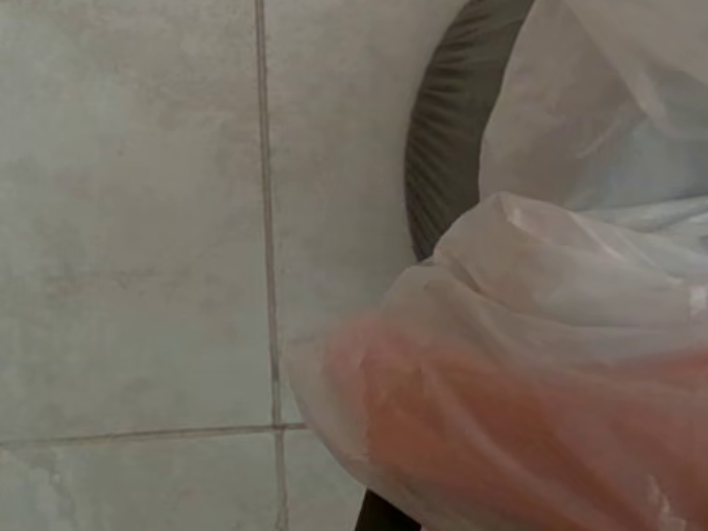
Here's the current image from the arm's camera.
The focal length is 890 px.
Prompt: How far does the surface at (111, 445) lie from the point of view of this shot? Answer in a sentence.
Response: The estimated depth of the surface at (111, 445) from the camera is 359 millimeters.

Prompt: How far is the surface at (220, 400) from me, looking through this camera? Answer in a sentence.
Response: The picture puts the surface at (220, 400) at a depth of 360 millimeters.

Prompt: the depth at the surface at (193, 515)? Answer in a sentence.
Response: The surface at (193, 515) lies at roughly 368 millimeters from the camera.

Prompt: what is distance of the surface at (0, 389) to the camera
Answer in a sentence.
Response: The range from the camera to the surface at (0, 389) is 353 millimeters.

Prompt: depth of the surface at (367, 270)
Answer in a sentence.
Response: The depth of the surface at (367, 270) is 356 millimeters.

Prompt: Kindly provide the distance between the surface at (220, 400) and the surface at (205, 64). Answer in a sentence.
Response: Between the surface at (220, 400) and the surface at (205, 64), the distance is 129 millimeters.

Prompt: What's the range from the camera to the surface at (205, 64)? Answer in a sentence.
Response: The surface at (205, 64) is at a depth of 342 millimeters.

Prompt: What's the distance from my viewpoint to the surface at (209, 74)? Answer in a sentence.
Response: The distance from the camera to the surface at (209, 74) is 342 millimeters.

